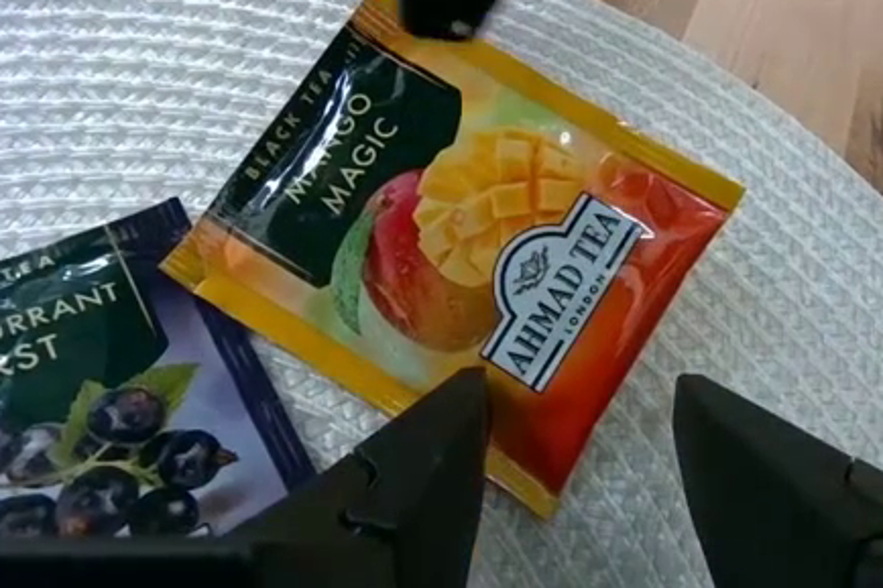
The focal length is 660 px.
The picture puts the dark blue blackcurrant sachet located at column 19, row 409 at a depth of 88 mm.
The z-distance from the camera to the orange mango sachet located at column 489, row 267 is 104 mm.
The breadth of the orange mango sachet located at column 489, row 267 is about 72 mm.
